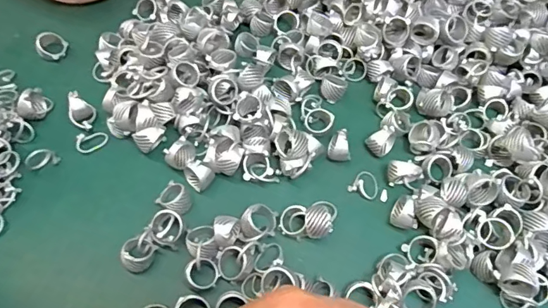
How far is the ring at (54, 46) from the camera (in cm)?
41.2
